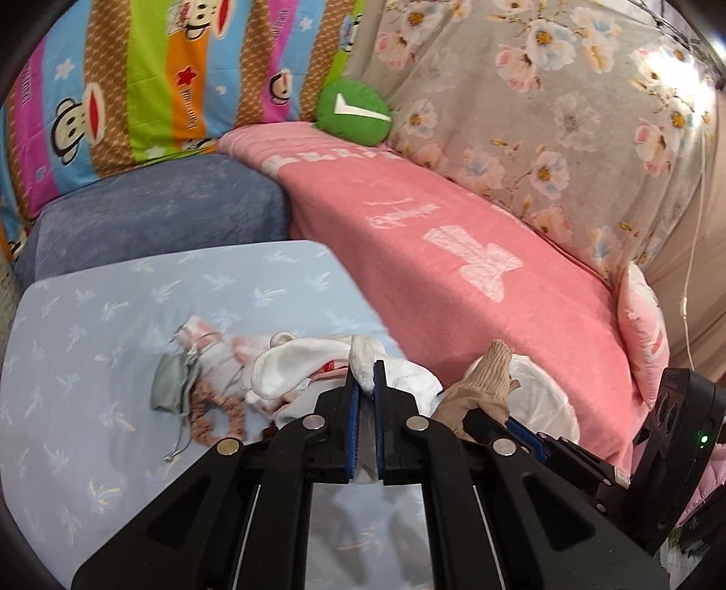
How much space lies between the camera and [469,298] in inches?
19.10

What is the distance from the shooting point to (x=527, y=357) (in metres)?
0.431

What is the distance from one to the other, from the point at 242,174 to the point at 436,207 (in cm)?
56.5

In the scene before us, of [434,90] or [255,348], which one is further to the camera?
[434,90]

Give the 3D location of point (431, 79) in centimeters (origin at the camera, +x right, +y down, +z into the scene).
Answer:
(24.9, -87.0, 84.3)

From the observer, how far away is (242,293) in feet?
1.245

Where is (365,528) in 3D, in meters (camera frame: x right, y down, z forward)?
(-0.004, 0.228, 0.206)

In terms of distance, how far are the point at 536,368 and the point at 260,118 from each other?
1.132 metres

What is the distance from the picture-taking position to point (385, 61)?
87.6cm

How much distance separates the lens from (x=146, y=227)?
431 millimetres

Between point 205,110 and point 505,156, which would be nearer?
point 205,110

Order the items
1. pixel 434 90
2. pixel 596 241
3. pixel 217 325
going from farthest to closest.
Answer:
pixel 434 90, pixel 596 241, pixel 217 325

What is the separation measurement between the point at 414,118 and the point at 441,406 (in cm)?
116.4

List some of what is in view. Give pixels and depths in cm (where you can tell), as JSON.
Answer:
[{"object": "brownish hair tie", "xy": [213, 418]}, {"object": "white sock", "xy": [313, 363], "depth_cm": 12.4}, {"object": "grey pouch", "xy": [175, 379], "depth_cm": 22.9}, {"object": "pink blanket", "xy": [454, 254], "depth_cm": 55.6}, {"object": "blue cushion", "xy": [150, 218], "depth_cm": 44.4}, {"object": "green round pillow", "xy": [354, 111], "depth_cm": 99.2}]

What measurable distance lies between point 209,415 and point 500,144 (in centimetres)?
112.1

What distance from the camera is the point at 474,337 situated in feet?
1.608

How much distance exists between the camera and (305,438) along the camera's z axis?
0.216 ft

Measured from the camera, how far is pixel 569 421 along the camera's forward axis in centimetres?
35.9
